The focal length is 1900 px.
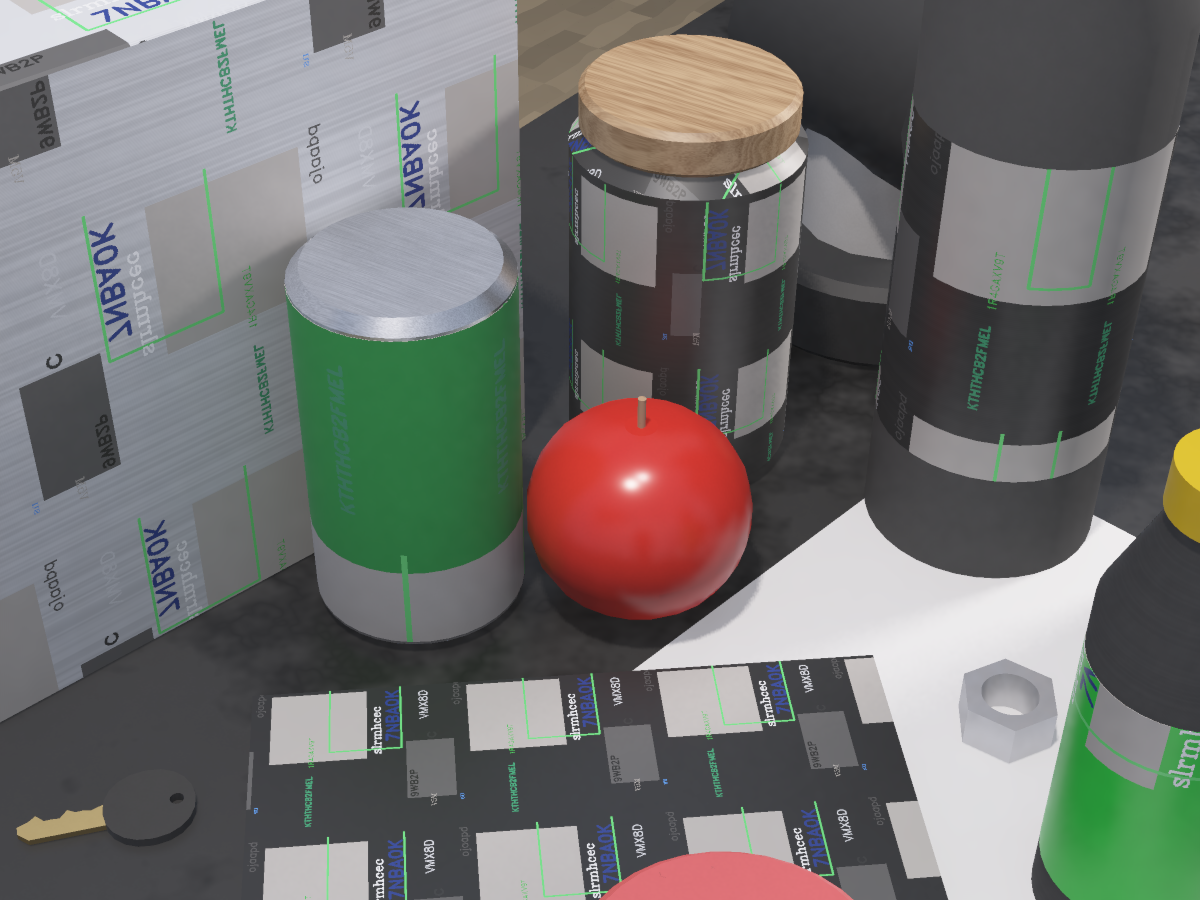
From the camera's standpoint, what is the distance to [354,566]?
568 millimetres

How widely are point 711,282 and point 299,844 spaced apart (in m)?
0.212

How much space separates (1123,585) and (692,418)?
17.0 centimetres

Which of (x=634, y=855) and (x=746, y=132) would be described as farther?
(x=746, y=132)

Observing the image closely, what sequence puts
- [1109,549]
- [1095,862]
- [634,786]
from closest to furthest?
[1095,862]
[634,786]
[1109,549]

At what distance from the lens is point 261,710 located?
0.544 meters

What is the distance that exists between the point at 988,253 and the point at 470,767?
206 millimetres

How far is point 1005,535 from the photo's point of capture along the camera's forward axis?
23.65 inches

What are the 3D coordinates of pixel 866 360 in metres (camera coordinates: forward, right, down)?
(0.701, 0.098, -0.033)

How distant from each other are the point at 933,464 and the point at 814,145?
0.157m

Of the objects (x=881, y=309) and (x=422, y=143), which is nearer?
(x=422, y=143)

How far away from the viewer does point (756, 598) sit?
1.980ft

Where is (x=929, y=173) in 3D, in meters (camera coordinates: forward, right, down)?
(0.544, 0.095, -0.079)

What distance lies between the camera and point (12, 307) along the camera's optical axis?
49.4 cm

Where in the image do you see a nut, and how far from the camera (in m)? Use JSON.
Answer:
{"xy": [1012, 694], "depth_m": 0.563}

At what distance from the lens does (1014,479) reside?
586mm

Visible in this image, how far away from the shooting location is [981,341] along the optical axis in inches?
22.00

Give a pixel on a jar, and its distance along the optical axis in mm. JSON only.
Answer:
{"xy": [687, 233], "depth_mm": 577}

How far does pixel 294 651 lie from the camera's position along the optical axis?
58.5cm
